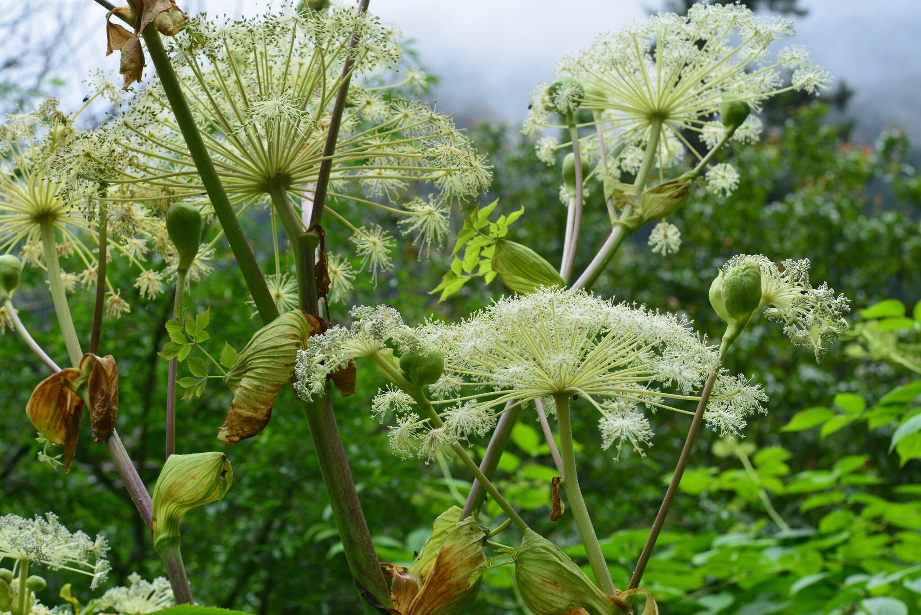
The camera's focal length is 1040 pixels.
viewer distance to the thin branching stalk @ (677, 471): 0.479 m.
